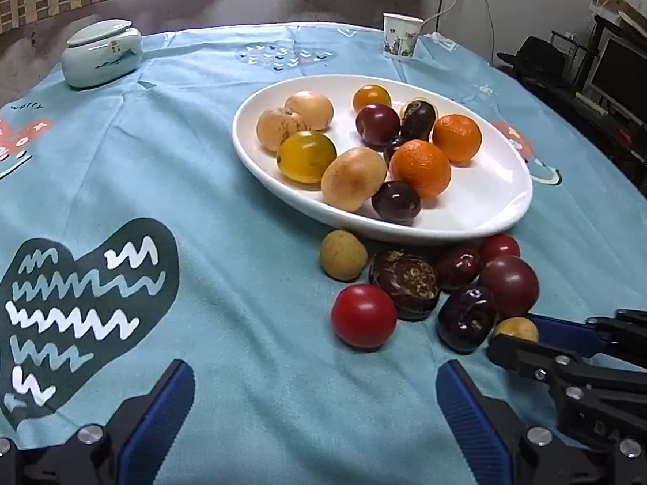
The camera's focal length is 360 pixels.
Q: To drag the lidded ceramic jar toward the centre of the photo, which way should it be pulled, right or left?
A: Right
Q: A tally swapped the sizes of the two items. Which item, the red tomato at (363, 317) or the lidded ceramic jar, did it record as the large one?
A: The red tomato
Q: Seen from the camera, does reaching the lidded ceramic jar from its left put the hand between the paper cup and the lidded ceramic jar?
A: No
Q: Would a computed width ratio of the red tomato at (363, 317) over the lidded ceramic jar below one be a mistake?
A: No
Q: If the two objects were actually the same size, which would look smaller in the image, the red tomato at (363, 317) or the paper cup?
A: The paper cup
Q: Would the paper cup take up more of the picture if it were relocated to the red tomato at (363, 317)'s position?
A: Yes
